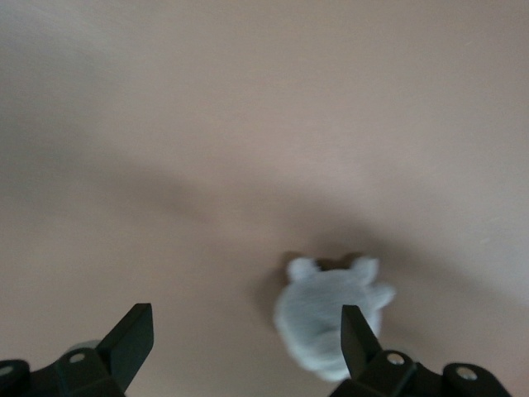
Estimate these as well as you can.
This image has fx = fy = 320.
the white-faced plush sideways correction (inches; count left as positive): -1.8
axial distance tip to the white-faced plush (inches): 4.0
